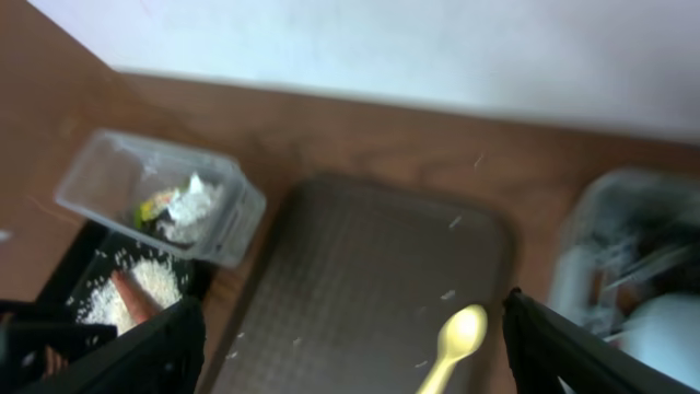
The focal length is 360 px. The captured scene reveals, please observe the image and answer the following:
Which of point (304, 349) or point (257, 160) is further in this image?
point (257, 160)

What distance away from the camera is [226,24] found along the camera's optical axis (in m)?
0.509

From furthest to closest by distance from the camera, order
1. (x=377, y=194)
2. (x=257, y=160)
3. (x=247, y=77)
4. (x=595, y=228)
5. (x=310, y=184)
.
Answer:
(x=247, y=77) → (x=257, y=160) → (x=310, y=184) → (x=377, y=194) → (x=595, y=228)

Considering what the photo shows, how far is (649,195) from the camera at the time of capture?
288mm

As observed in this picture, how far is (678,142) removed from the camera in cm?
37.5

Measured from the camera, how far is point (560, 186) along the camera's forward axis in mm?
395

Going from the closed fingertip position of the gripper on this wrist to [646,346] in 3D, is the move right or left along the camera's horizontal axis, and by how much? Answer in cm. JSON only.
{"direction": "right", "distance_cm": 20.3}

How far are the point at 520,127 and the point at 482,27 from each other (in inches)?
5.84

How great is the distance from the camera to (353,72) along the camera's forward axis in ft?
1.625

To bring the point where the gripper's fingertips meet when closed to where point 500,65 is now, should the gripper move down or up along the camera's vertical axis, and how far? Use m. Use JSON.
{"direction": "up", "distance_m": 0.175}

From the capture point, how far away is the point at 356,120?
533 mm

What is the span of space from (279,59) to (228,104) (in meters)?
0.165

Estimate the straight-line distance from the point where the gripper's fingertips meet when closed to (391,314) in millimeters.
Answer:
323

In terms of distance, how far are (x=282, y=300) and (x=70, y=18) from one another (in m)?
0.708

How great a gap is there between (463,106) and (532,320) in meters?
0.433

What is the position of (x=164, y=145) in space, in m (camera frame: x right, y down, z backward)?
(-0.266, -0.073, -0.516)

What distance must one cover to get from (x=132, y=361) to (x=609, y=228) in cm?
41.3

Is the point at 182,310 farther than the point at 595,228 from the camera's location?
No

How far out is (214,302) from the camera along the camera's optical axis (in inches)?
19.00

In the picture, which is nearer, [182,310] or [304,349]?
[182,310]

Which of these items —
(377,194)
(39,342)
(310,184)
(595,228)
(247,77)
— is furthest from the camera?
(247,77)

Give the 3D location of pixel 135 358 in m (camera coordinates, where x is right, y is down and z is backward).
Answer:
(-0.040, 0.031, -0.066)

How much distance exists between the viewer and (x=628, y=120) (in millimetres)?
383

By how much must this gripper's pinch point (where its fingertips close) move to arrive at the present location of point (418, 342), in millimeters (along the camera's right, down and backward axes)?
(76, 121, -282)

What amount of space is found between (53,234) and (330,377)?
0.608 metres

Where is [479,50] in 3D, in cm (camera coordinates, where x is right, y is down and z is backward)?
(14.1, -15.3, -37.4)

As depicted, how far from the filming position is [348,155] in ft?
1.675
